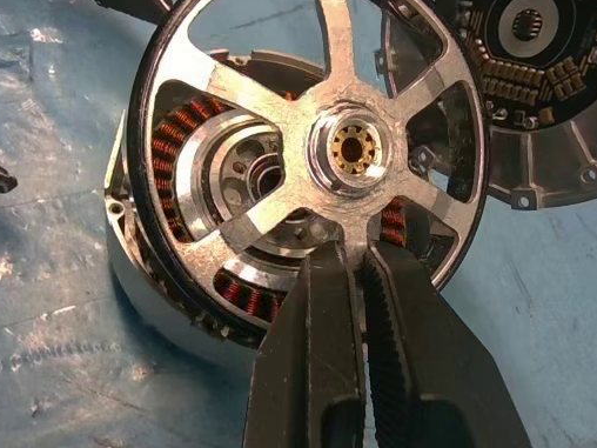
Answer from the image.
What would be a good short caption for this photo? Gripper holding a spoked motor part
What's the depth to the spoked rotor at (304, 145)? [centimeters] 9.4
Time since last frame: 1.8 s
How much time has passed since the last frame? 1.8 s
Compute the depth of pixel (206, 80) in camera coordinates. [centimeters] 8.6
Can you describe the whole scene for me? A dark gripper holds a silver, spoked metal wheel with a black rim and a brass-coloured toothed hub. Behind it is an opened motor-like housing with copper windings, and another open housing with electronic components sits at the upper right. Everything rests on a scuffed blue surface.
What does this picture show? It shows a black gripper holding a spoked metal wheel above an opened motor with copper coils on a worn blue surface.
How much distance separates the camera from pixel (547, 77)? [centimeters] 11.4
